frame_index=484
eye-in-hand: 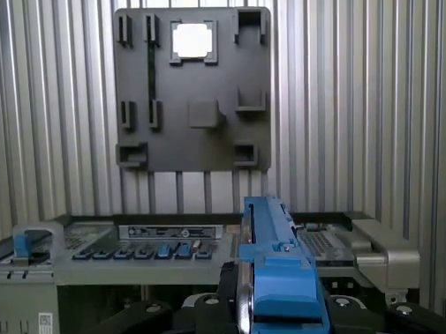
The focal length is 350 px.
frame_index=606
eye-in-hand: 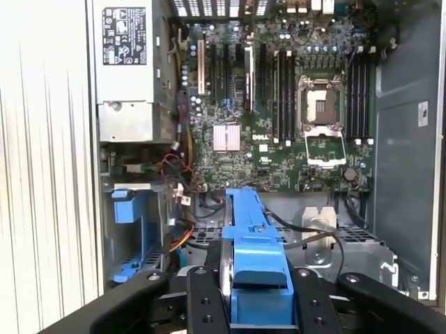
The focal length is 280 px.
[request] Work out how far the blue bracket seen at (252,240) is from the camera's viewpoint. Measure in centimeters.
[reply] around 11.7 cm
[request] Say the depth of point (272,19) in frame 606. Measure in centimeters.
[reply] around 45.1 cm
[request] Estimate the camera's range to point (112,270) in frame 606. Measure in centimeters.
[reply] around 34.6 cm
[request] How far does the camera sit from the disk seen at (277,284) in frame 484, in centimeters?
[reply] around 10.5 cm
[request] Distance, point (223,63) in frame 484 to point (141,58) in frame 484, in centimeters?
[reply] around 10.7 cm
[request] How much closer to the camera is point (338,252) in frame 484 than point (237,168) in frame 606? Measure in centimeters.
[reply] 12.4 cm
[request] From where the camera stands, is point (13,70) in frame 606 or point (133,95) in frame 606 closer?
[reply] point (133,95) in frame 606
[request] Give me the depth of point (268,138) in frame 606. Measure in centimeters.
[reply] around 46.4 cm
